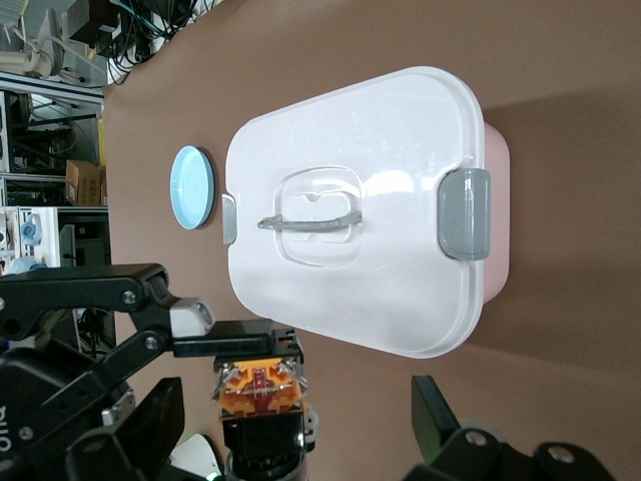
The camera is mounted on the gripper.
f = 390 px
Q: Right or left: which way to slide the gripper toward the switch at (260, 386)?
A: left
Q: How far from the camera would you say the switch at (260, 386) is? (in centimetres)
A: 16.3 cm
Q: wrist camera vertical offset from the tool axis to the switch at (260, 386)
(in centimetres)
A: down: 0.1 cm
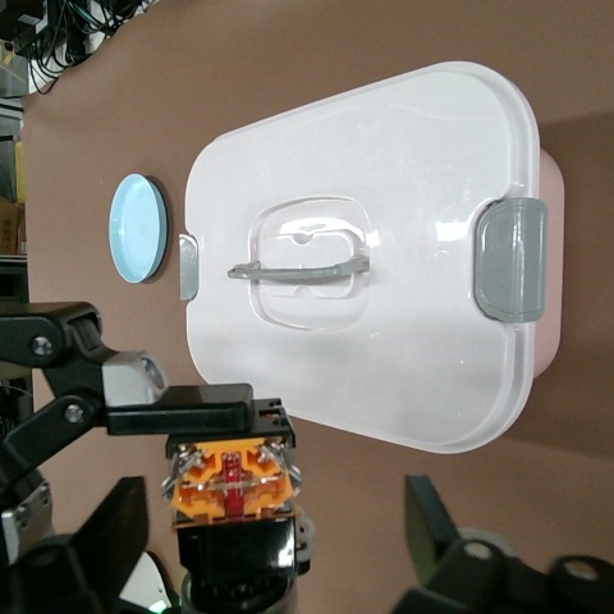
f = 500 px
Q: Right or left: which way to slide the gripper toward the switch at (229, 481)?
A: left
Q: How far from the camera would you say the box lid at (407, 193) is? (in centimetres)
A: 30.6 cm
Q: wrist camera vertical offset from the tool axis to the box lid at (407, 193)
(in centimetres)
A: up: 11.4 cm
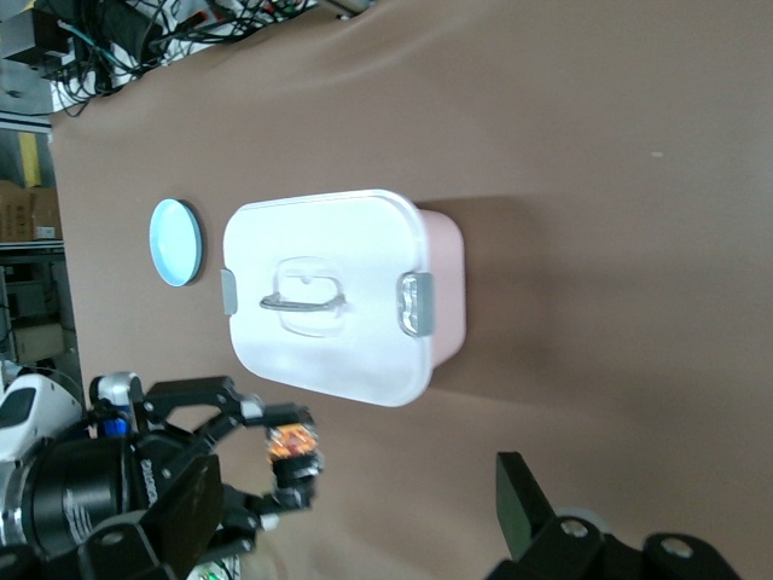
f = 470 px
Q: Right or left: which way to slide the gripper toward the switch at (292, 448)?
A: left
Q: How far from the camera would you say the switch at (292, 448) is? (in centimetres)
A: 34.6 cm
